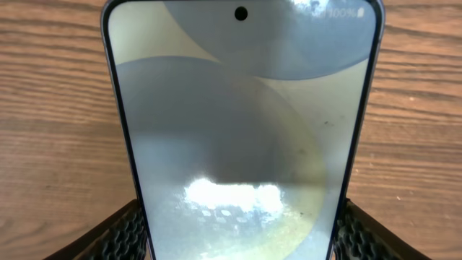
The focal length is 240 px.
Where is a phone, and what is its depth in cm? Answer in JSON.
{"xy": [241, 74], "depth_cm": 6.9}
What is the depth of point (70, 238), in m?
0.20
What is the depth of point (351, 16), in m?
0.06
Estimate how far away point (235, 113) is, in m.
0.07
